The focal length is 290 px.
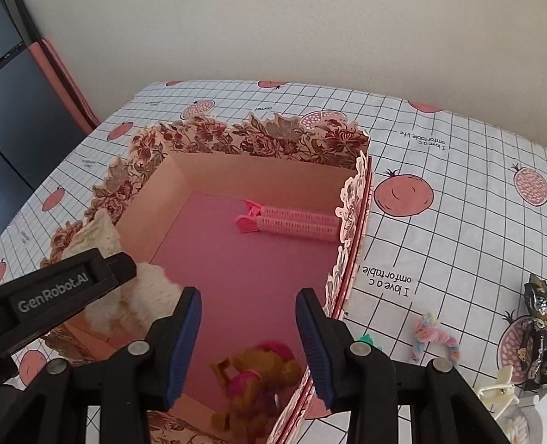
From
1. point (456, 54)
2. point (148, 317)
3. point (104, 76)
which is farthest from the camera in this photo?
point (104, 76)

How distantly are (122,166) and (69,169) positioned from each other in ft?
1.358

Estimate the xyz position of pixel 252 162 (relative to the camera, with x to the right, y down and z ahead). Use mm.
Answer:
(-20, -60, 280)

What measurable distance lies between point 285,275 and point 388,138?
0.236 metres

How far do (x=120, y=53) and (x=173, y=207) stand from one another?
0.815 metres

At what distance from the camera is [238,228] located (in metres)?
0.312

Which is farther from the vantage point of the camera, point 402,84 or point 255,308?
point 402,84

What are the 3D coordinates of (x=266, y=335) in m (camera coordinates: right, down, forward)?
(-0.005, 0.100, 0.237)

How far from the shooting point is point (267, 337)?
0.235 meters

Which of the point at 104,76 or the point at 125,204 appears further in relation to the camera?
the point at 104,76

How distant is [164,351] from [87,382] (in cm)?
2.6

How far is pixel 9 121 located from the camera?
83.4cm

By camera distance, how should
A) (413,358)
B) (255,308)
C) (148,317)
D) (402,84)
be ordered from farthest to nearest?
(402,84) → (255,308) → (413,358) → (148,317)

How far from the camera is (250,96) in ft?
1.633

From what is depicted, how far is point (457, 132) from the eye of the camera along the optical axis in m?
0.339

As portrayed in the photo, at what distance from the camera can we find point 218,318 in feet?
0.834

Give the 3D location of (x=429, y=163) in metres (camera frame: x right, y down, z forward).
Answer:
(0.197, -0.073, 0.315)

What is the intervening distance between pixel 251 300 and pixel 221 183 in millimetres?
142

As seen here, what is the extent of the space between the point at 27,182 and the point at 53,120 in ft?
1.154

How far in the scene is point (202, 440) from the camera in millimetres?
116

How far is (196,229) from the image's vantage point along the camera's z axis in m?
0.325

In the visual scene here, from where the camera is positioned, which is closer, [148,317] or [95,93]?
[148,317]

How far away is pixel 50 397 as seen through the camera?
4.5cm
